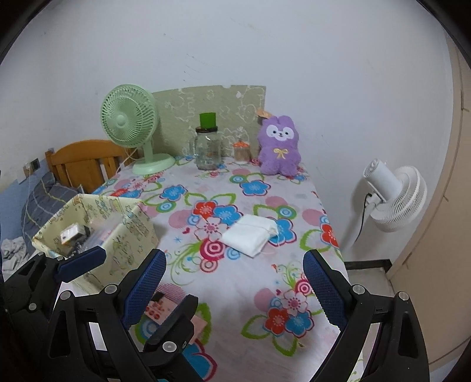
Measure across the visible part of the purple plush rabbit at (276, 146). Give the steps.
Real size ≈ 12.6 cm
Edges: (259, 147), (298, 146)
Size in the image = √((298 − 259)² + (147 − 146)²) = 39 px
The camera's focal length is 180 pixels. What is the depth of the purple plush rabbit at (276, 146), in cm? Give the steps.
Distance = focal length × real size / size in the image = 180 × 12.6 / 39 = 58.2 cm
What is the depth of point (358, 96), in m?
0.48
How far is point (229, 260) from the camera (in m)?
0.29
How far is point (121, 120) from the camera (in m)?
0.43
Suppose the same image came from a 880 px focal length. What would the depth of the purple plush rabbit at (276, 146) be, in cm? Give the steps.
Distance = focal length × real size / size in the image = 880 × 12.6 / 39 = 284.3 cm
